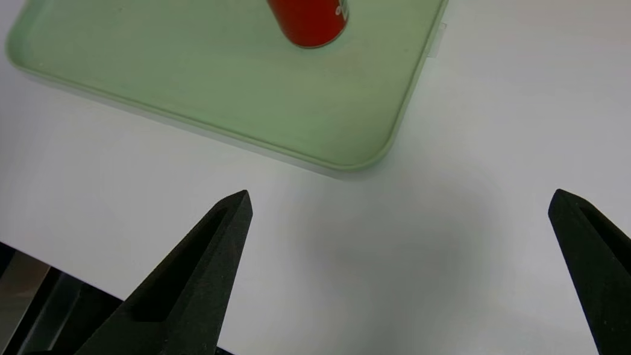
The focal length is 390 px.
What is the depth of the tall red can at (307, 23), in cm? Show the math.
Real span ≈ 5.0 cm
Edges: (279, 23), (345, 23)
Span in the image = 345 - 279 = 66 px
Distance = focal length · real span / span in the image = 390 · 5.0 / 66 = 29.5 cm
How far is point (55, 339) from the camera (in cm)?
43.3
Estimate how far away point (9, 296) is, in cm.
43.4
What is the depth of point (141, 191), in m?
0.311
